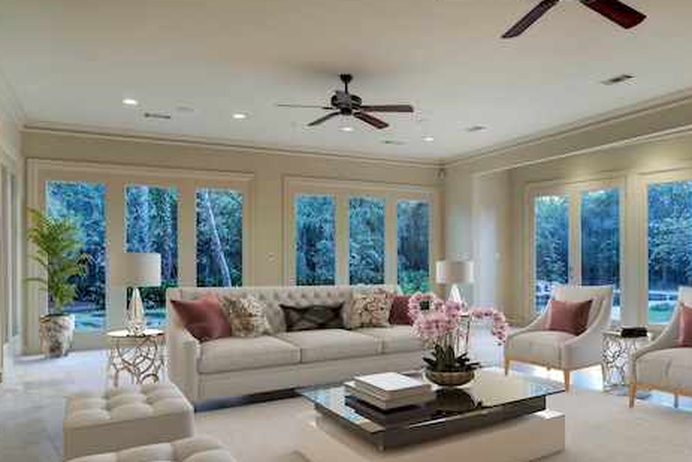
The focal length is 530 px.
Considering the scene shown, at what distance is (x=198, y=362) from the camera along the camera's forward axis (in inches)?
165

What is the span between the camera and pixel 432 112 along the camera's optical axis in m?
6.50

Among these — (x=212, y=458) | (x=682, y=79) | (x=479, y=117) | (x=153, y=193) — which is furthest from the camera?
(x=153, y=193)

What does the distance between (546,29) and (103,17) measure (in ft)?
10.9

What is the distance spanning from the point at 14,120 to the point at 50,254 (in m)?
1.63

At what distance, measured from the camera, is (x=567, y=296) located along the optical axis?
5132 mm

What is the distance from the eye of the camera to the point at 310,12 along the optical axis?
397 centimetres

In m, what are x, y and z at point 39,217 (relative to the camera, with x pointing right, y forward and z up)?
(-3.80, 7.04, 0.15)

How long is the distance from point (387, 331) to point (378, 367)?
15.6 inches

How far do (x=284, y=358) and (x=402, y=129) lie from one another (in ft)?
13.3

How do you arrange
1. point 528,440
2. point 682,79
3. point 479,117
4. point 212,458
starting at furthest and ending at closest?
point 479,117, point 682,79, point 528,440, point 212,458

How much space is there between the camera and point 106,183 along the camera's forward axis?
7.63 meters

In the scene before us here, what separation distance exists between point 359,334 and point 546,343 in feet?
5.68

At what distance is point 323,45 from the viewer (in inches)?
180

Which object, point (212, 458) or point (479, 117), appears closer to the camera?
point (212, 458)

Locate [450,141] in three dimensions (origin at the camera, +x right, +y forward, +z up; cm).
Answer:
(162, 808, 137)

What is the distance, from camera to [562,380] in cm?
493

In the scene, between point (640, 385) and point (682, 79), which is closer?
point (640, 385)

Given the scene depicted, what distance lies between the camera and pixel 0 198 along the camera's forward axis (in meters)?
6.19

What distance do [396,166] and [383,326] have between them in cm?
464

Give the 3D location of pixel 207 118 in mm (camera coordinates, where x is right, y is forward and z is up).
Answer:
(-1732, 6970, 1404)

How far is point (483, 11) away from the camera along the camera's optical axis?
12.5 ft

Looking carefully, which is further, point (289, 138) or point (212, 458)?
point (289, 138)
